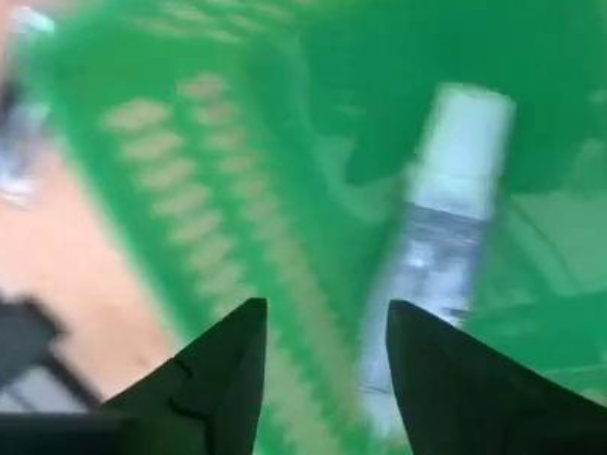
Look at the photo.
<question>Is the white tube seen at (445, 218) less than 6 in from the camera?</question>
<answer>Yes</answer>
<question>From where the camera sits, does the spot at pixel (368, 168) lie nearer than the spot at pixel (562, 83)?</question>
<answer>No</answer>
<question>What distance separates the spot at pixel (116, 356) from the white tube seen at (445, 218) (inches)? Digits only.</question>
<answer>6.5</answer>
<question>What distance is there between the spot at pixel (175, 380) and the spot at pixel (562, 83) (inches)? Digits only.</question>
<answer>4.1</answer>
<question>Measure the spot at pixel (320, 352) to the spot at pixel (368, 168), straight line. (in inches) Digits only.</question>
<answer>2.1</answer>
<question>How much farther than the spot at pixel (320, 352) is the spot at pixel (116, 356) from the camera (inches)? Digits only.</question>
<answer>2.9</answer>
